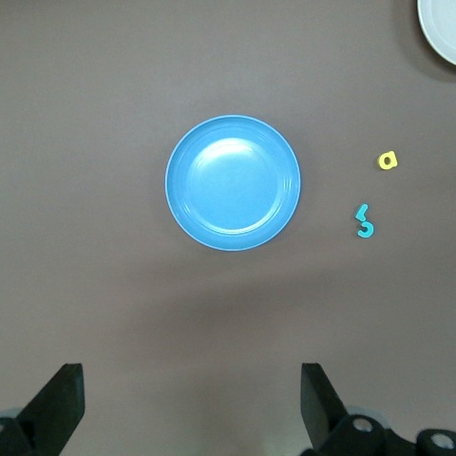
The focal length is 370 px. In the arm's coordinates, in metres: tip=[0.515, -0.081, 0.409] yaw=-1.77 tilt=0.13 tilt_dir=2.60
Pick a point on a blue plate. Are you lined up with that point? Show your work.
Blue plate: pixel (234, 173)
Spot straight below the gripper: (221, 215)
Offset right in the picture ≈ 0.020 m
Offset up in the picture ≈ 0.063 m
Picture right, in the arm's axes = (cos(yaw), sin(yaw)) = (cos(-1.77), sin(-1.77)) = (-0.198, -0.980)
Picture up, in the arm's axes = (-sin(yaw), cos(yaw)) = (0.980, -0.198)
Move = offset right · picture right + offset up · picture up = 0.020 · (-0.198, -0.980) + 0.063 · (0.980, -0.198) = (0.058, -0.032) m
Goal = tip + move = (0.515, -0.081) + (0.058, -0.032) = (0.573, -0.113) m
Length of the move = √(0.058² + (-0.032)²) = 0.066 m
Lined up (within 0.02 m)? 0.066 ≥ 0.02, so no
